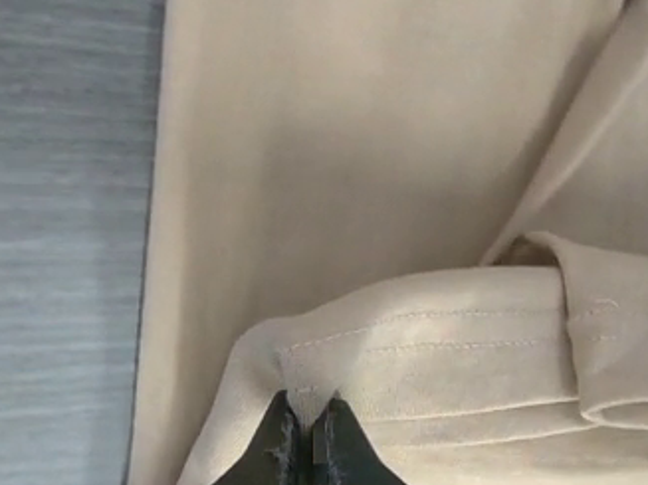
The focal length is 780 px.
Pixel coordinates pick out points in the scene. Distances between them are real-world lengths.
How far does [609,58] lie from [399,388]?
0.114 meters

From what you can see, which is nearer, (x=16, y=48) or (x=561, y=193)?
(x=16, y=48)

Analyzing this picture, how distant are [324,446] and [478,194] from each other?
0.127 meters

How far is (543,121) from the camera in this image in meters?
0.221

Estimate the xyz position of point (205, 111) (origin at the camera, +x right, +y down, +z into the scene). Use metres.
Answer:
(-0.029, -0.032, 0.195)

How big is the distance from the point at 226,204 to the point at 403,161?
0.161ft

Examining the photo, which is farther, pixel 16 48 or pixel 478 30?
pixel 478 30

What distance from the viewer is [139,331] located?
0.702 ft

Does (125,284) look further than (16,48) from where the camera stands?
Yes

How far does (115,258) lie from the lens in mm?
204

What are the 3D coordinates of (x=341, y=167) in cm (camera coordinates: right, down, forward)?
(0.5, -2.0, 21.0)

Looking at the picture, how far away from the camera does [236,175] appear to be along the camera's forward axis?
0.203m

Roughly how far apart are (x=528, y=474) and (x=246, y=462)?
125 millimetres

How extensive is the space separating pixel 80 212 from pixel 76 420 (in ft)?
0.207

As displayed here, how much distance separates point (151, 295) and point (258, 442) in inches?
4.14

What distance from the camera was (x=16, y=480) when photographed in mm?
222

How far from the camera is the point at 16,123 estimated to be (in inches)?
7.25

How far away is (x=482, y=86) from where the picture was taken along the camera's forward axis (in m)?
0.212

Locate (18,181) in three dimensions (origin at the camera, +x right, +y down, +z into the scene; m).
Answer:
(-0.074, -0.015, 0.190)

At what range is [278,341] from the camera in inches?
5.98

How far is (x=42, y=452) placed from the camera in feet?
0.722
